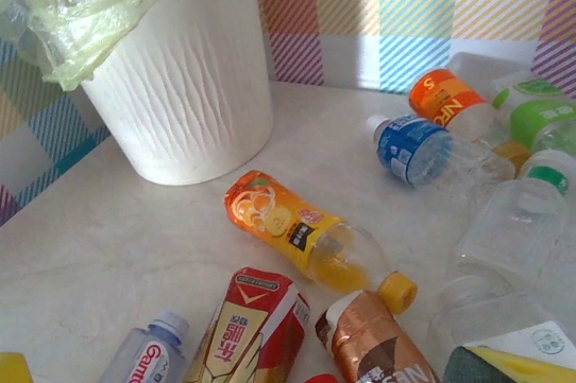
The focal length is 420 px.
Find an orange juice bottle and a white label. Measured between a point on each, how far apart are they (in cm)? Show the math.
Orange juice bottle: at (338, 255), depth ~ 35.8 cm
White label: at (544, 343), depth ~ 26.3 cm
Offset in the image plane ~ 11.7 cm
Depth offset = 35.8 - 26.3 = 9.5 cm
Straight-line distance = sqrt(offset in the image plane**2 + depth offset**2) = sqrt(11.7**2 + 9.5**2) = 15.1 cm
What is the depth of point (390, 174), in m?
0.473
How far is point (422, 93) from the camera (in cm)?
47.8
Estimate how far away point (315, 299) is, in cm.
38.6
